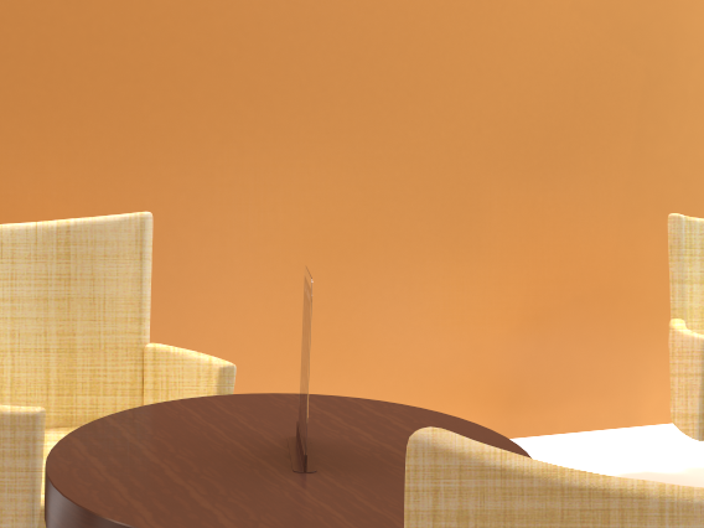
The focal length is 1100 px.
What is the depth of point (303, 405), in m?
1.959
